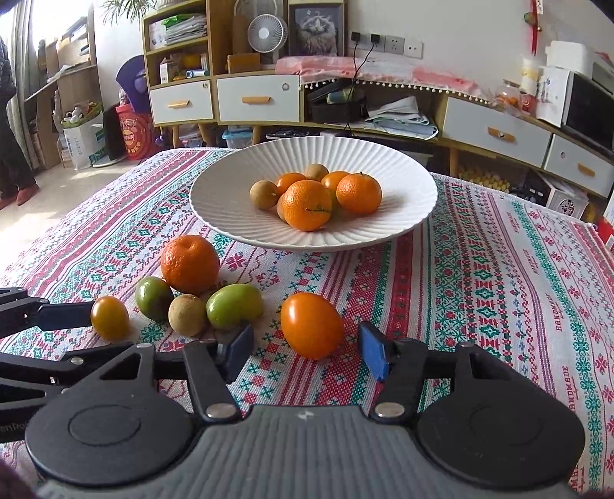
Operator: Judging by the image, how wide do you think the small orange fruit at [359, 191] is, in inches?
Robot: 1.4 in
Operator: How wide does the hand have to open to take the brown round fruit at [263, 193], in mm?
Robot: 24 mm
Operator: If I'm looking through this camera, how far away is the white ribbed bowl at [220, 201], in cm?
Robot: 22.9 cm
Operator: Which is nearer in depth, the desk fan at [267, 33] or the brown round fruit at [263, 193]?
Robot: the brown round fruit
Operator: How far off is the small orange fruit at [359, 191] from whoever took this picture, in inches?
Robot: 8.4 in
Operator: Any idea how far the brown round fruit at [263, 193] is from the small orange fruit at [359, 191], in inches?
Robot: 3.1 in
